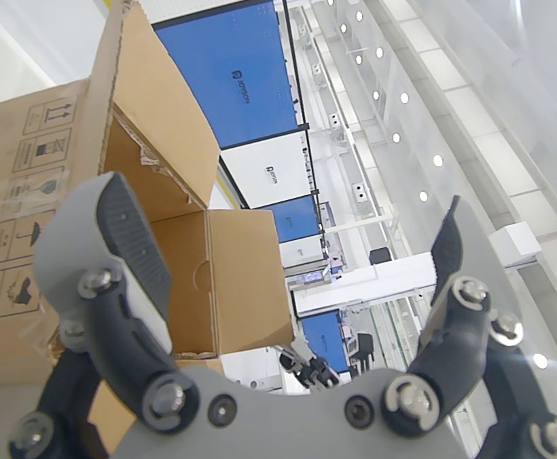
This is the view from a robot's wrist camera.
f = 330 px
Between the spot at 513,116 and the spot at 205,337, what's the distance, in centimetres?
Approximately 596.1 cm.

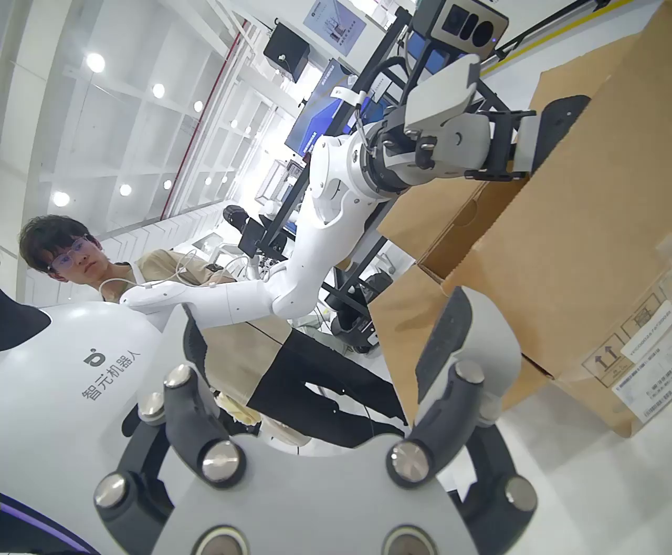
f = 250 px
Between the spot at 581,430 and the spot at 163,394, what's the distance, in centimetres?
Approximately 41.2 cm.

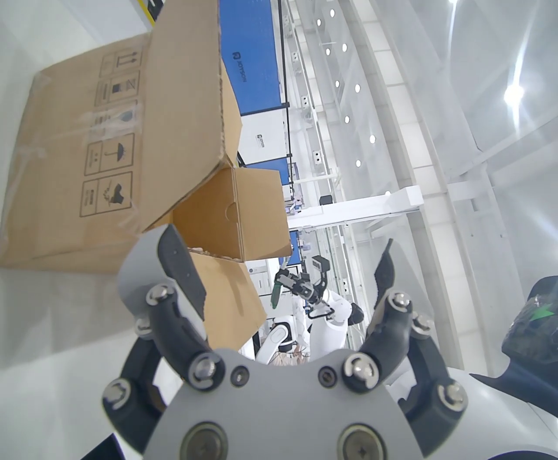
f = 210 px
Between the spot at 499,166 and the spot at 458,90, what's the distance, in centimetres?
Approximately 168.1 cm.

